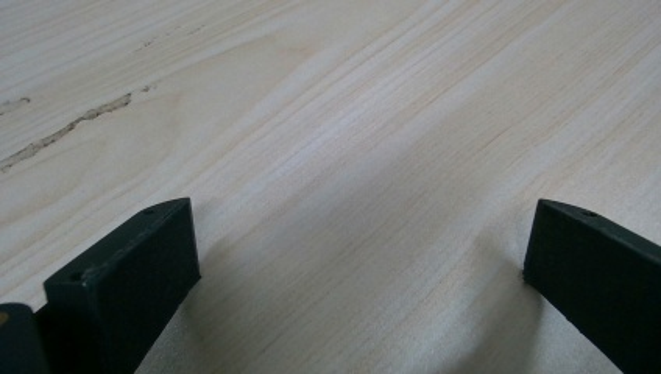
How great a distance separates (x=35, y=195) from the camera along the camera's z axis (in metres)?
0.109

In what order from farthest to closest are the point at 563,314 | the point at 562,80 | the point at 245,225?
the point at 562,80
the point at 245,225
the point at 563,314

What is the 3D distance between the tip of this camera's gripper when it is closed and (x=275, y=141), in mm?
38

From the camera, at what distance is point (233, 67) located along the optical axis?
0.135 meters

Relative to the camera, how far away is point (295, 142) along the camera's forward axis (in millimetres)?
119

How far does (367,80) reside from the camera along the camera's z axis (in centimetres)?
13.2

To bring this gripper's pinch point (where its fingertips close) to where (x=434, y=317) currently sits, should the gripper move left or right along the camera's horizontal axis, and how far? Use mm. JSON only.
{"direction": "right", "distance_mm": 19}

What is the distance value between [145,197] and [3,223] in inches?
1.70

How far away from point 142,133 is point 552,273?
133 millimetres

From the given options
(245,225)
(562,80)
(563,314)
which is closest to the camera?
(563,314)

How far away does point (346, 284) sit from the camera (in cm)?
9.7

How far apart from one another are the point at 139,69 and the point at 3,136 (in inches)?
2.03

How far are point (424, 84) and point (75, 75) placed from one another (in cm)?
13.8

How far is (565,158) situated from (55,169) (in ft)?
0.573

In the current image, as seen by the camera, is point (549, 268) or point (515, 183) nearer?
point (549, 268)

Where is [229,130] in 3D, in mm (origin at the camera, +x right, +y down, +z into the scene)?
(-36, -21, 121)

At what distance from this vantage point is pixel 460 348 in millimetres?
90

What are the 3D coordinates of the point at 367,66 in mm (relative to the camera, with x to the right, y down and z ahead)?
(15, -48, 135)

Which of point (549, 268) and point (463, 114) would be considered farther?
point (463, 114)

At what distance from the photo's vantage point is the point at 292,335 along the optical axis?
9.1 cm

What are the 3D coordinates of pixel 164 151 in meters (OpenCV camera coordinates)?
(-0.058, -0.012, 0.117)

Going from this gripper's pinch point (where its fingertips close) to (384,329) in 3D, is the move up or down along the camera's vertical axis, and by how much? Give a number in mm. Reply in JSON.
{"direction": "down", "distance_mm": 31}

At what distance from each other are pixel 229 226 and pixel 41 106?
9.0 cm

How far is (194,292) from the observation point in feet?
0.317

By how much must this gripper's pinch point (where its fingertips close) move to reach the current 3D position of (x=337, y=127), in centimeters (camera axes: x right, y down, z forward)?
(-0.7, -2.9, 0.8)

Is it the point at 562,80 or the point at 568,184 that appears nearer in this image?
the point at 568,184

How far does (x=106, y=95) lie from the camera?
5.04 inches
